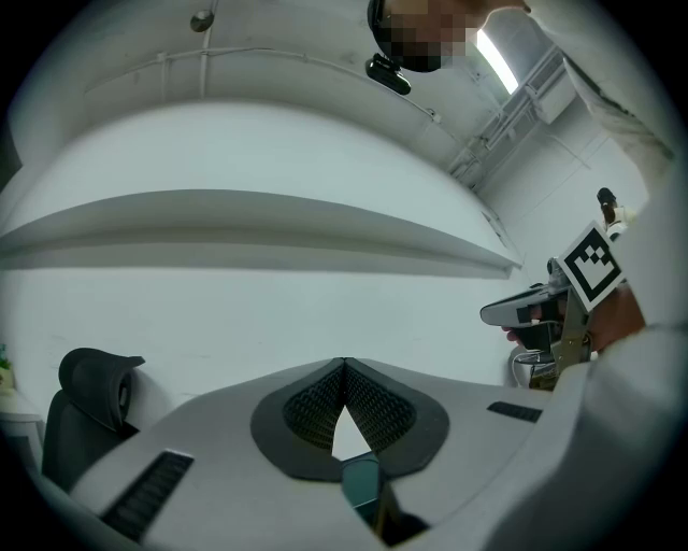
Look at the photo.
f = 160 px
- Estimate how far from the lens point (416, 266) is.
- 766 mm.
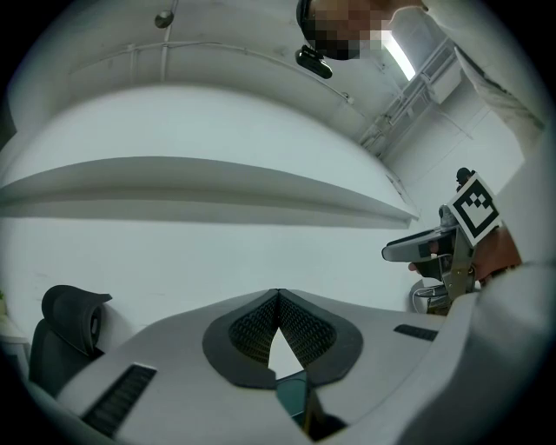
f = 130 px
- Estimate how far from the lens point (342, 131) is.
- 1921 mm.
